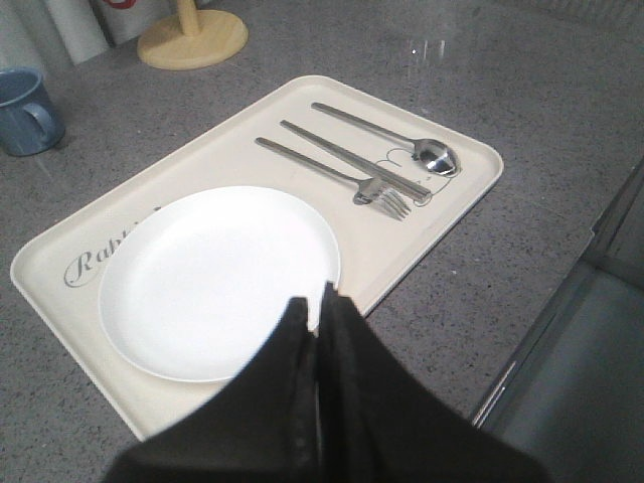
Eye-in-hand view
- distance from camera to the point at (178,157) (cm): 50.7
- camera range to the point at (1,104) (cm): 49.1
- range the point at (57,156) to the point at (1,104) (cm): 7.3
- nearer of the point at (476,271) and the point at (57,156): point at (476,271)
- the point at (533,125) depth estimate (cm): 49.6
- true distance the point at (120,137) to the point at (178,157) (cm): 9.8
- Euclidean distance the point at (275,176) to the point at (476,271) (cm): 21.0
